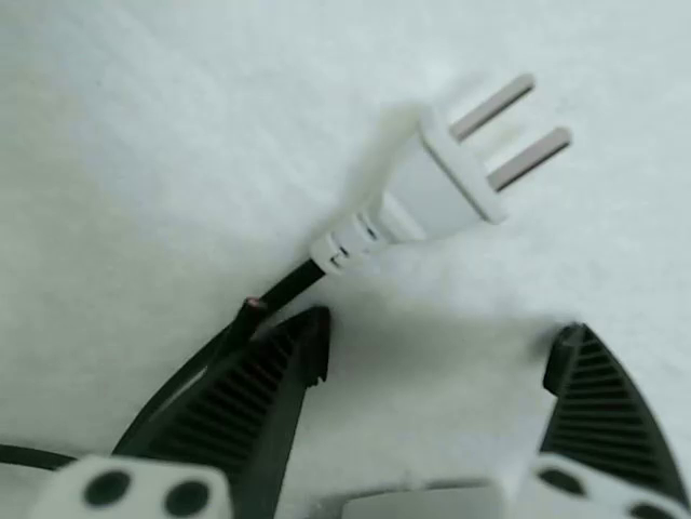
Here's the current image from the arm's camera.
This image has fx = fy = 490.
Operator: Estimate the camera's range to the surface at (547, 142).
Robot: 9.3 cm
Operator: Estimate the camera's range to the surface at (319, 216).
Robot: 10.5 cm
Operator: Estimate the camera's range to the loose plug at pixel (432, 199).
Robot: 9.1 cm
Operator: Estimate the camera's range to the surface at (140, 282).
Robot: 11.4 cm
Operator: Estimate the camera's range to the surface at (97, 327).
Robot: 12.1 cm
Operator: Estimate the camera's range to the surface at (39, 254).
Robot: 11.2 cm
